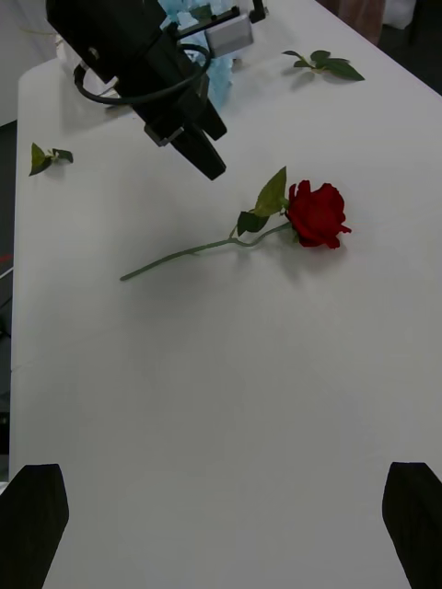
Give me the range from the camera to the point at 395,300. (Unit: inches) Around 15.9 in
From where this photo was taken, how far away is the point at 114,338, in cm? Around 46.5 cm
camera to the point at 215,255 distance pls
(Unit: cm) Around 49.5 cm
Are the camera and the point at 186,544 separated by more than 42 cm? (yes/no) No
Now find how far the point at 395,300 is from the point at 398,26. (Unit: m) Around 2.303 m
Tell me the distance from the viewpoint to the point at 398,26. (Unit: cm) Around 196.9 cm
